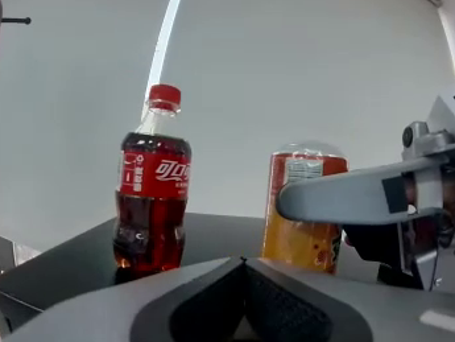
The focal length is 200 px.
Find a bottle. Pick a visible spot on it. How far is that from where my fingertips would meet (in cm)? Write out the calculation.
Where the fingertips would meet: pixel (257, 255), depth ≈ 11.0 cm
Bottle: pixel (152, 197), depth ≈ 13.7 cm
Ahead = object depth − fingertip depth = 13.7 − 11.0 = 2.7 cm
Right of the fingertips ≈ -7.5 cm
Down from the fingertips ≈ -2.9 cm
Distance = √(ahead² + right² + down²) = √(2.7² + (-7.5)² + (-2.9)²) = 8.5 cm
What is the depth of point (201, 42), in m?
0.668
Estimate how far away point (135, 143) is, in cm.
13.8
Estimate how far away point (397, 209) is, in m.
0.090
